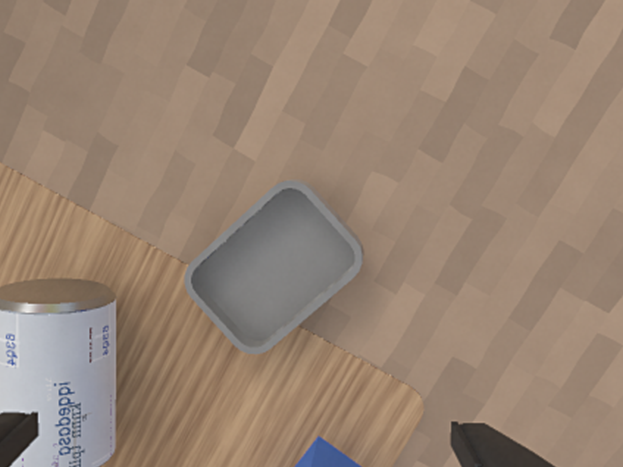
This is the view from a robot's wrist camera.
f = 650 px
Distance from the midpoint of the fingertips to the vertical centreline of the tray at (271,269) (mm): 47
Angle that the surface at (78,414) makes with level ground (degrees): 50
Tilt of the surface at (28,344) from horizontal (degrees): 7
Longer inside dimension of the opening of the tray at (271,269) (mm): 92
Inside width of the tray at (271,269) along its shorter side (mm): 64
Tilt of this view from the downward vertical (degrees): 10
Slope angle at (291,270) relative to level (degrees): 0
